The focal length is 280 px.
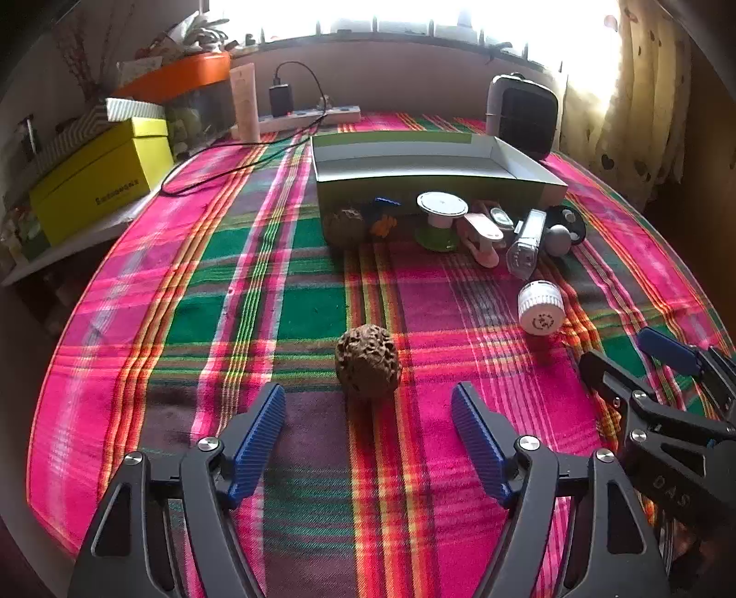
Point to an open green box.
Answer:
(432, 169)

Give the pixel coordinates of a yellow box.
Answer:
(98,176)

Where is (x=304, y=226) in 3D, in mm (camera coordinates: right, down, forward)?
(-49, -66, 209)

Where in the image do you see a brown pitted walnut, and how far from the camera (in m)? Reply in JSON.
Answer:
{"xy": [368, 364], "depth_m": 0.105}

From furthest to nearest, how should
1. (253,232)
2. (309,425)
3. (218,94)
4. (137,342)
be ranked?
(218,94) → (253,232) → (137,342) → (309,425)

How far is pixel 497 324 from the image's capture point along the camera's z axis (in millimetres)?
147

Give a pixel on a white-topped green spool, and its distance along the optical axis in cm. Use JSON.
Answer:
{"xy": [438, 218], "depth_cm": 17.3}

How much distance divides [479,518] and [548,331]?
0.10 metres

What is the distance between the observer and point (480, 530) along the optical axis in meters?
0.08

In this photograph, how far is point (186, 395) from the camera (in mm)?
119

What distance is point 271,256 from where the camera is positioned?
0.613ft

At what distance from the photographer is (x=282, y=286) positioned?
6.59 inches

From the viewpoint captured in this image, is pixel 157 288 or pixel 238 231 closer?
pixel 157 288

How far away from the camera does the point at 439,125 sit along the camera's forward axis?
464mm

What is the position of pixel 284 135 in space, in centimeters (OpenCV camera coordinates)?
(-14.7, -31.6, 41.9)

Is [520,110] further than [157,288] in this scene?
Yes

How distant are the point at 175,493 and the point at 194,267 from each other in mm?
171

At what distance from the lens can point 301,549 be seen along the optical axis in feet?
0.26

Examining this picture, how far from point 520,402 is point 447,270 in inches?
3.69

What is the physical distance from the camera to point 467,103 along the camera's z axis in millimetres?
560

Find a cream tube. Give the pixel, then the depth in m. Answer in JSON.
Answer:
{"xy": [246, 103], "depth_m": 0.322}

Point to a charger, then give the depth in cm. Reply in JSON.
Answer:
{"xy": [281, 100], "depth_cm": 41.7}

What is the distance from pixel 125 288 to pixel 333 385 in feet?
0.65
